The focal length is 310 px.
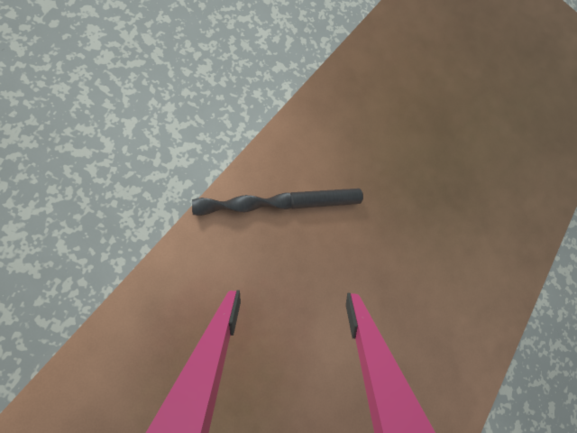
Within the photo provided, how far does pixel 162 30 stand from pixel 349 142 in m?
0.157

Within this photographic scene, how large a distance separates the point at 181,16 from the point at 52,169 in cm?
14.0

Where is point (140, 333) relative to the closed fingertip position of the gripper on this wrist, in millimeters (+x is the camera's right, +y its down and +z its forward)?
(-87, 33, 48)

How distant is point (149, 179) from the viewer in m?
0.195

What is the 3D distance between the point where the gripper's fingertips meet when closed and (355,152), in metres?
0.140

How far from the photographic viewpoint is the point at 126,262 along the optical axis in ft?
0.599

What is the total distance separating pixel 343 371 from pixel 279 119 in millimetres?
176

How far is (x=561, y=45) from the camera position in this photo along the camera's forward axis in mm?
304

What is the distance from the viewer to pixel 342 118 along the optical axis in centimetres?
23.4

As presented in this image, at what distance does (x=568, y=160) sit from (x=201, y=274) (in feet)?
1.070

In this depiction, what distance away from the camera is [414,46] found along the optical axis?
0.264m

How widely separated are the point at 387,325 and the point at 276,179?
124mm

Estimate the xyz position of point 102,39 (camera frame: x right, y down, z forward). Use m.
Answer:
(-0.127, -0.121, 0.209)

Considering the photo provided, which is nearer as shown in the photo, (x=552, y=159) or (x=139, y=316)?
(x=139, y=316)

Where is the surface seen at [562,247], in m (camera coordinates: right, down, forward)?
(0.225, 0.026, 0.251)

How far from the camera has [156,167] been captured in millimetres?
198

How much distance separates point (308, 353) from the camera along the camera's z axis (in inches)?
7.56

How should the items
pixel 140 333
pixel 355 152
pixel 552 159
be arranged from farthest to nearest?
1. pixel 552 159
2. pixel 355 152
3. pixel 140 333

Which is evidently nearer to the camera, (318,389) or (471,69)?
(318,389)

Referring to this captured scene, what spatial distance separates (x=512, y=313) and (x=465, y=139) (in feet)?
0.459

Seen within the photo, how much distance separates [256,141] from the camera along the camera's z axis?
215mm

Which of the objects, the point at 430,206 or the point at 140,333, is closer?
the point at 140,333

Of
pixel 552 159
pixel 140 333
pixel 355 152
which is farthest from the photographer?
pixel 552 159

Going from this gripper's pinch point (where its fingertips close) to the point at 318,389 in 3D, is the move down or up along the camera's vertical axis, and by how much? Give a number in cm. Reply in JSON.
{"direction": "down", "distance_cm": 7.3}

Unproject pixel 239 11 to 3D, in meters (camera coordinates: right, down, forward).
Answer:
(-0.038, -0.158, 0.236)

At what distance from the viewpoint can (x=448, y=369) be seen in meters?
0.209

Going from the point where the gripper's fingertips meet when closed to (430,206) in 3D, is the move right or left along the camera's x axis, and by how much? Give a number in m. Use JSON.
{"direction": "right", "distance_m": 0.106}
